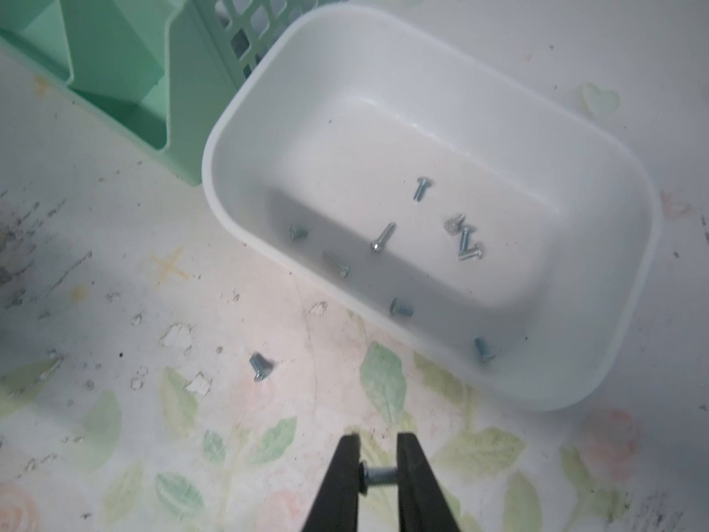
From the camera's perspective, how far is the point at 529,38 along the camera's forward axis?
27.5 cm

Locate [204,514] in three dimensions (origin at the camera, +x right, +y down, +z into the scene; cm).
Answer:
(-9.7, 15.0, 19.5)

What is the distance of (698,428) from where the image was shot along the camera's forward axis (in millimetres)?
199

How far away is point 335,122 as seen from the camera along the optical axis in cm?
25.4

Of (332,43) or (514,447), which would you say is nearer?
(514,447)

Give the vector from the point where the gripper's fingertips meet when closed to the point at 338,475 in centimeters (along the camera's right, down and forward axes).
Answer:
(-0.9, -0.4, -2.0)

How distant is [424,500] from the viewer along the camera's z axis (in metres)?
0.064

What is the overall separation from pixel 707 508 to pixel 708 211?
209 millimetres

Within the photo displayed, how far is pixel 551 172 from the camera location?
8.89 inches

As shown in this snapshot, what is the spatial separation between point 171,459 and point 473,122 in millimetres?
315

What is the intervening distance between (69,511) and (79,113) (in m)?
0.277

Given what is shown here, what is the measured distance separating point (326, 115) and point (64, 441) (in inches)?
11.25

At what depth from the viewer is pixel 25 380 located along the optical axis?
0.706 ft

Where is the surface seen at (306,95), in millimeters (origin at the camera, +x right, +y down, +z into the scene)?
(-36, -120, 232)

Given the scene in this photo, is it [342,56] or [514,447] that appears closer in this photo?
[514,447]

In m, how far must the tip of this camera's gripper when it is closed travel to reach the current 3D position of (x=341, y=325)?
0.127

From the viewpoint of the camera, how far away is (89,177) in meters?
0.250

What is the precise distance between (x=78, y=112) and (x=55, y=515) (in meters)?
0.279

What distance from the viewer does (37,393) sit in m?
0.213

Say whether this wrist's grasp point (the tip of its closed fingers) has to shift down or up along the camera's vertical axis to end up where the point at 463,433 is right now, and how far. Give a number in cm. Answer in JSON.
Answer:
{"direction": "down", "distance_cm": 5.5}

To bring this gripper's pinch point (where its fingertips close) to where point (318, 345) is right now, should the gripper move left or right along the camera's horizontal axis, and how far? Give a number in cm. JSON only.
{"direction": "left", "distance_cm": 3.0}

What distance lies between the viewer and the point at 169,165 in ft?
0.714

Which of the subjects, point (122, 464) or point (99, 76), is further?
point (99, 76)

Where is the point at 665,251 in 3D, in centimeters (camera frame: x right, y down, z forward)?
(25.0, -1.1, 22.8)

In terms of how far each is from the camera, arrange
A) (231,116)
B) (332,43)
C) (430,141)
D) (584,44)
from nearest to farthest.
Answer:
(231,116)
(332,43)
(430,141)
(584,44)

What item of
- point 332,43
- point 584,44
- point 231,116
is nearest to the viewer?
point 231,116

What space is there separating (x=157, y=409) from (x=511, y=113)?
31.2 cm
